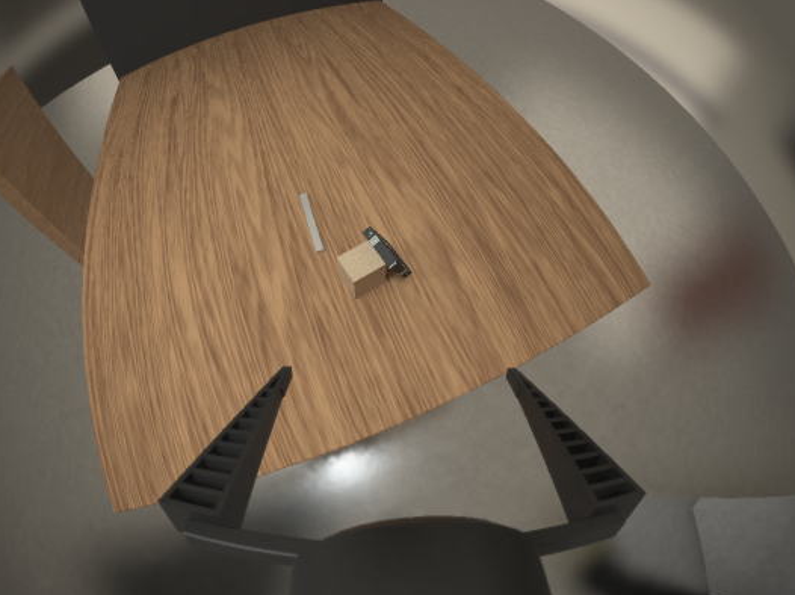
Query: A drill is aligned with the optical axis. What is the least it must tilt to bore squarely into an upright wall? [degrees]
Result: 66
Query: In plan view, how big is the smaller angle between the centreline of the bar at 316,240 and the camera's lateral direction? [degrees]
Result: 70
